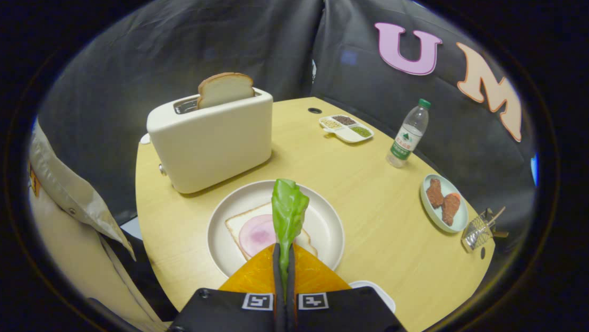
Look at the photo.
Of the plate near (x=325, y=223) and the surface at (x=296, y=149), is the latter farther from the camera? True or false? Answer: true
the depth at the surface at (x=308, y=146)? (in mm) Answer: around 451 millimetres
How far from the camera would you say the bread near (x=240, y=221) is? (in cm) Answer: around 23.4 centimetres
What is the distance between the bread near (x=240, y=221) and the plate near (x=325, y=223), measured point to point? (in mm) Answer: around 134 millimetres
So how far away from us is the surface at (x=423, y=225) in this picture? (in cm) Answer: around 29.0 centimetres
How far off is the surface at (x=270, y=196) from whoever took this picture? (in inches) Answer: around 11.7 inches
